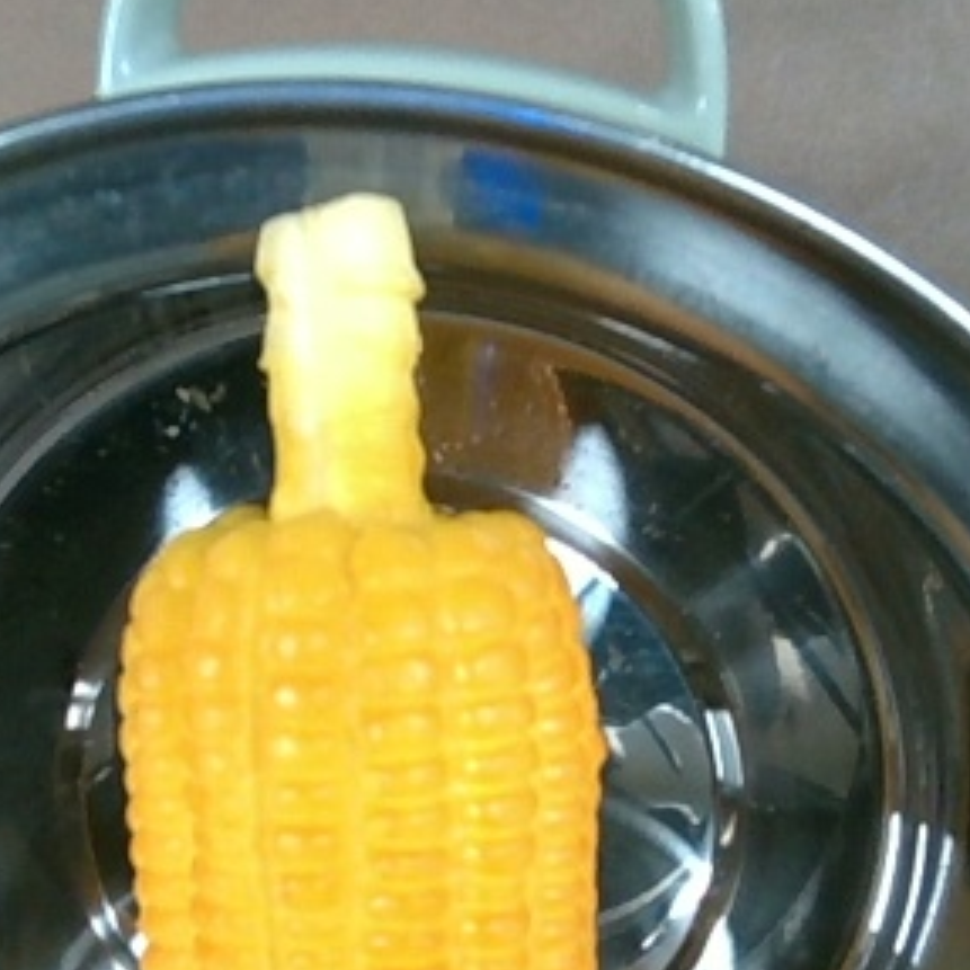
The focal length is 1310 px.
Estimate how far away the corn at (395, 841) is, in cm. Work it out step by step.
Physical size: about 4.6 cm
Edge pixels: (133, 841), (596, 841)
Apparent size = 596 - 133 = 463 px
Depth = focal length * physical size / apparent size = 1310 * 4.6 / 463 = 13.0 cm
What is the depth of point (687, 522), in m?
0.235
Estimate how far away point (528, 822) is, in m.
0.125
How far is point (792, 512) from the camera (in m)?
0.215
